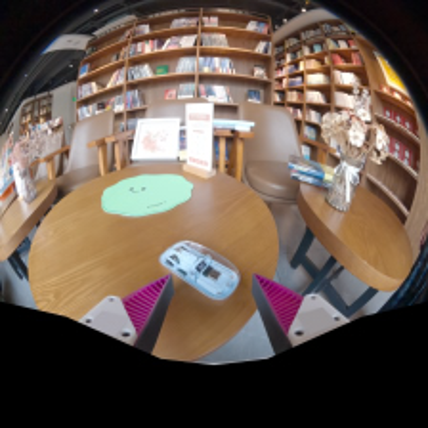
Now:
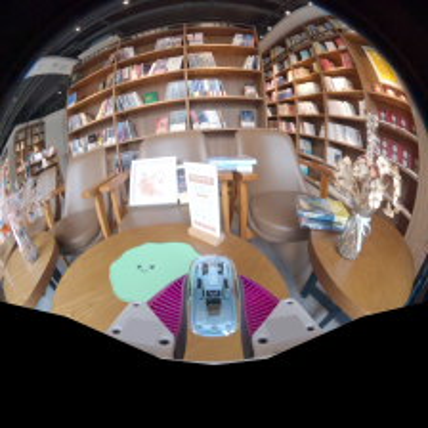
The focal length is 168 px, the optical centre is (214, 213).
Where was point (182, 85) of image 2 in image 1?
[193, 60]
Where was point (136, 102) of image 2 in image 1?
[147, 73]
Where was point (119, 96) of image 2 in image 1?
[131, 67]
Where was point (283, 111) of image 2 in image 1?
[292, 98]
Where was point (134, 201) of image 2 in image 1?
[136, 155]
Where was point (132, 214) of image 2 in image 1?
[133, 165]
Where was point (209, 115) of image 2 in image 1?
[216, 90]
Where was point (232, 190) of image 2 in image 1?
[230, 154]
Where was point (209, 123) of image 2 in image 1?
[216, 97]
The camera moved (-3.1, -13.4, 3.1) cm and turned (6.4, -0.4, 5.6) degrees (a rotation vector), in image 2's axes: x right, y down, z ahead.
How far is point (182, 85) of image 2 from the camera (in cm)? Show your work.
Same point in image 1: (193, 60)
Lens distortion: too large to triangulate
Depth ≈ 141.6 cm
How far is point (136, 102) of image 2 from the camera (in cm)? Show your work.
Same point in image 1: (147, 73)
Lens distortion: too large to triangulate
Depth ≈ 143.3 cm
